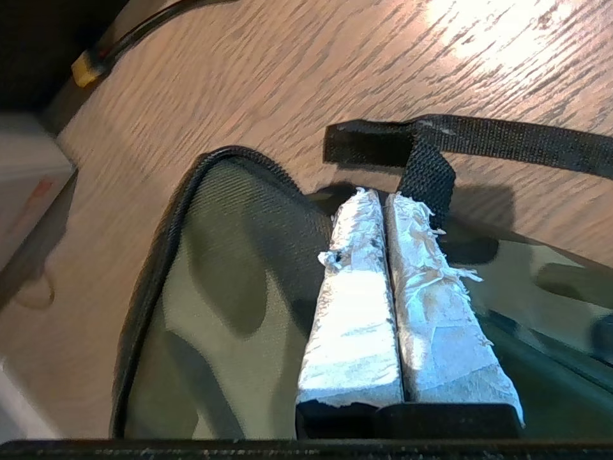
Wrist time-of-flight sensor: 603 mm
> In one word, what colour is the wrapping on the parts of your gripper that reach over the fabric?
Silver
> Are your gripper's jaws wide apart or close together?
Close together
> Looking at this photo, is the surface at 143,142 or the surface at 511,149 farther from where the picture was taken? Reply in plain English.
That's the surface at 143,142.
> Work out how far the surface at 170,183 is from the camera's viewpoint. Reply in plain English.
Roughly 15.3 inches from the viewpoint.
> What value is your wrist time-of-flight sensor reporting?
The wrist time-of-flight sensor is reporting 603 mm.
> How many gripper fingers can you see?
Two fingers
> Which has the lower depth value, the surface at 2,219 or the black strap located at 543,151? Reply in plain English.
That would be the black strap located at 543,151.
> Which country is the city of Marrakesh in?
Marrakesh is in Morocco.
